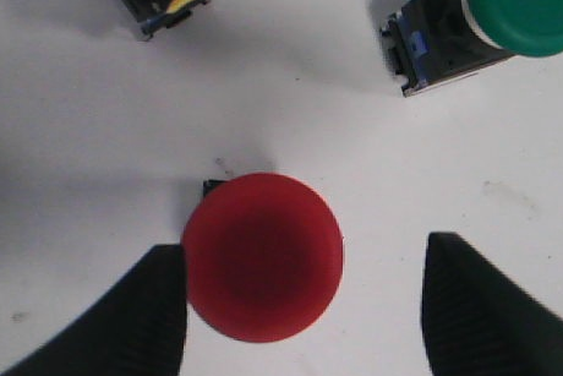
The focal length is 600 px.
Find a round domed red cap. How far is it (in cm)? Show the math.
Location: (262, 239)
Edge pixels: (255, 173), (273, 340)
Size in the image = √((273 − 255)² + (340 − 173)²) = 168 px
Physical size ≈ 4.2 cm
Depth = focal length × physical size ÷ size in the image = 600 × 4.2 ÷ 168 = 15.0 cm
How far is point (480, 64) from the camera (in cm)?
19.9
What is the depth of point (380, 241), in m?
0.232
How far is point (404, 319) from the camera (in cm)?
23.1
